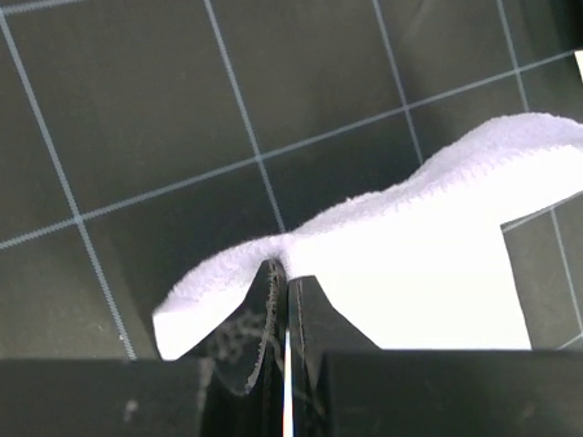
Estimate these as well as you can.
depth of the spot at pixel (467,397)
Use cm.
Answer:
That's 3.3 cm.
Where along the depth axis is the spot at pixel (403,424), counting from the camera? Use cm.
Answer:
Looks like 3.2 cm.
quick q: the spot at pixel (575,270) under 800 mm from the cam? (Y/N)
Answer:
Y
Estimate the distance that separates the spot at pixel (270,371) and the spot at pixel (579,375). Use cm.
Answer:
That's roughly 4.6 cm.
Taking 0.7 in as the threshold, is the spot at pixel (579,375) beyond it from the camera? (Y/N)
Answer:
Y
